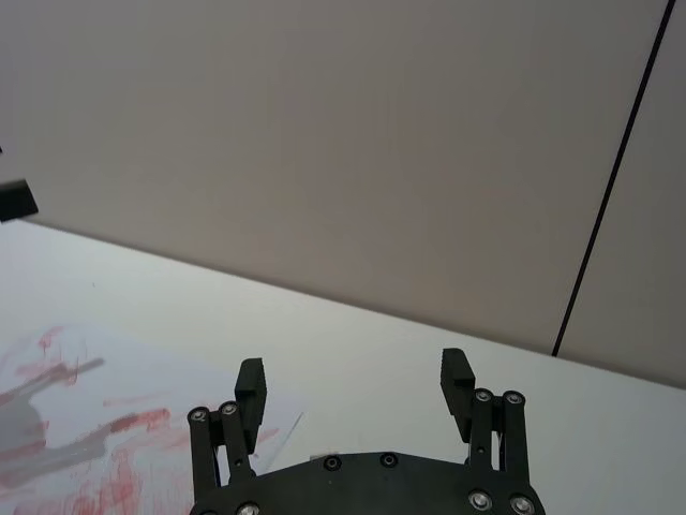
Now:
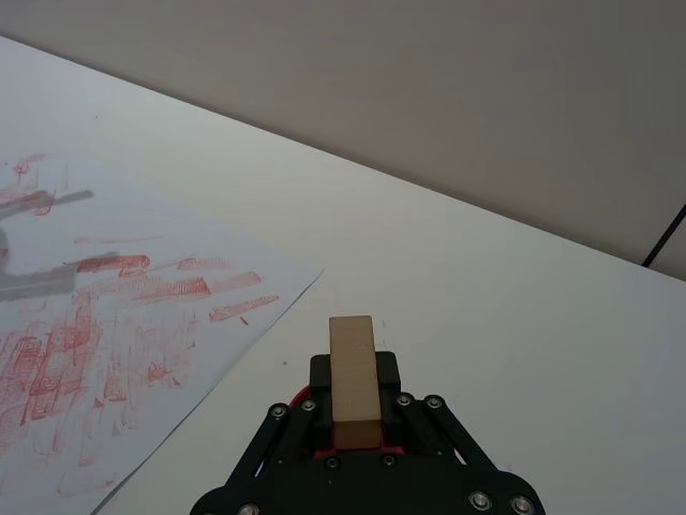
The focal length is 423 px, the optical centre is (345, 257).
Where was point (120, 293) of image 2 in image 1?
[150, 446]
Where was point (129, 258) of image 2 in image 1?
[152, 413]
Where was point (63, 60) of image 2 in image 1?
[59, 231]
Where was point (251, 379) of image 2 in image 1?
hidden
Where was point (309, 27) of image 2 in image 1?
[273, 200]
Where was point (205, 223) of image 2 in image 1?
[208, 372]
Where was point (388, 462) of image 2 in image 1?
on the gripper
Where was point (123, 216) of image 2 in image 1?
[140, 375]
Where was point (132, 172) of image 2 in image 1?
[139, 332]
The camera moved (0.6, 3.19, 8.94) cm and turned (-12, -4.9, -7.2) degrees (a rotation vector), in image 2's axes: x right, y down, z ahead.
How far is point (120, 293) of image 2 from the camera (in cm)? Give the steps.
In image 1: (150, 446)
Lens distortion: small
With the camera's turn undone = (150, 446) rotated by (12, 4.9, 7.2) degrees = (188, 322)
Disparity in x = 188 - 120 = 68 px
Pixels from centre = 188 - 345 = -157 px
Depth = (focal length * move right - pixels from centre * move ahead) / disparity = (423 * 0.6 - (-157) * 8.94) / 68 = (253.8 - (-1403.58)) / 68 = 1657.38 / 68 = 24.4 cm
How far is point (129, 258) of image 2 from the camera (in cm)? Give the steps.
In image 1: (152, 413)
Lens distortion: small
With the camera's turn undone = (152, 413) rotated by (12, 4.9, 7.2) degrees = (191, 294)
Disparity in x = 191 - 129 = 62 px
Pixels from centre = 191 - 345 = -154 px
Depth = (focal length * move right - pixels from centre * move ahead) / disparity = (423 * 0.6 - (-154) * 8.94) / 62 = (253.8 - (-1376.76)) / 62 = 1630.56 / 62 = 26.3 cm
